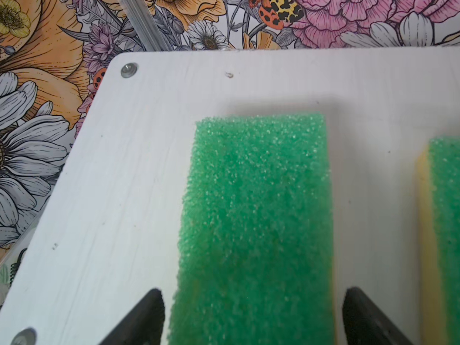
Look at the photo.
Tell me the distance from the camera to the green sponge located at (252,307). (Unit: meters) Use a full sentence.
The z-distance from the camera to the green sponge located at (252,307) is 0.091 m.

